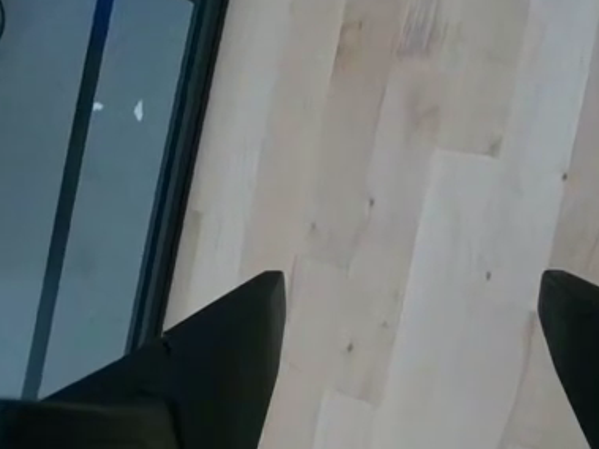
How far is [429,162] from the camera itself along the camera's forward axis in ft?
1.20

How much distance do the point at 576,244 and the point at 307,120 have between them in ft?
0.73

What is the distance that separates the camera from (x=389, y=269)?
37.9cm

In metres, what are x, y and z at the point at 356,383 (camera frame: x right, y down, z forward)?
(0.044, 0.120, 0.388)

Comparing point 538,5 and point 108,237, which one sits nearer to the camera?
point 538,5

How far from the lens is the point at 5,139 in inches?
74.78

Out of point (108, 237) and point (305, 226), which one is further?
point (108, 237)

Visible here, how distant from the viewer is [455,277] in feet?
1.16

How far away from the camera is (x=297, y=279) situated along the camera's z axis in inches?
16.26

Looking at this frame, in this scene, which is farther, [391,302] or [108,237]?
[108,237]

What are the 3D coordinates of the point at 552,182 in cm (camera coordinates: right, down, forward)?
(17.2, -2.8, 32.7)

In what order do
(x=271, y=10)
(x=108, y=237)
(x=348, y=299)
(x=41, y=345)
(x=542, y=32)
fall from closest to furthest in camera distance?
(x=542, y=32)
(x=348, y=299)
(x=271, y=10)
(x=108, y=237)
(x=41, y=345)

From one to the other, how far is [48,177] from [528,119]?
1758 mm

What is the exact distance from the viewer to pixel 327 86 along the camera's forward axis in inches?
16.02

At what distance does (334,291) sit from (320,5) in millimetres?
231

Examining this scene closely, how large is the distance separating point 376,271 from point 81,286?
1.52 metres

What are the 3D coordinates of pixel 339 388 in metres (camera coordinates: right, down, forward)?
(0.031, 0.125, 0.394)

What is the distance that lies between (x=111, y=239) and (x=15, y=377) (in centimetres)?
60.8

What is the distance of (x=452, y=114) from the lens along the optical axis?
1.181 ft

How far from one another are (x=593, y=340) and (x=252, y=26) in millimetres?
418

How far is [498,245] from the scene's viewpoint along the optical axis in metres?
0.34

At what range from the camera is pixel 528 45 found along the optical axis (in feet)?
1.10

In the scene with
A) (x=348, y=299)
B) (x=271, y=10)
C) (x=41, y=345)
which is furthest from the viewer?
(x=41, y=345)
